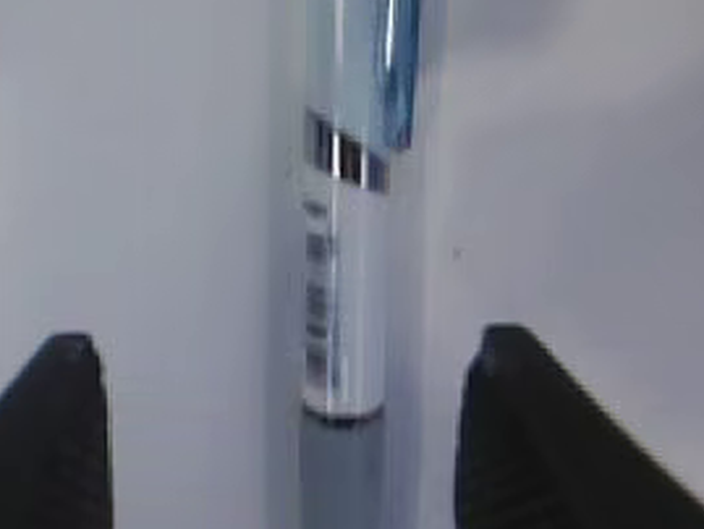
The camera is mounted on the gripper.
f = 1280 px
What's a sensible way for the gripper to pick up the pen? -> Grip it gently across the barrel
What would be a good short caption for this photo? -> Gripper poised over a pen
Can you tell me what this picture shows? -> A pen with a shiny blue clip and a silver band lies on a pale surface between two dark gripper fingers.
How much further from the camera does pixel (417, 472) appear to be than pixel (24, 480) in cm? Round it. -> 10
Estimate the distance that separates pixel (312, 58) and the blue-clipped pen @ (349, 200). Answer in cm. Round it. -> 2
distance camera the blue-clipped pen @ (349, 200)
Answer in cm. Round it. -> 17
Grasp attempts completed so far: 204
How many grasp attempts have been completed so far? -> 204 grasp attempts
What is the depth value of pixel (658, 438) in cm? Round it. -> 19
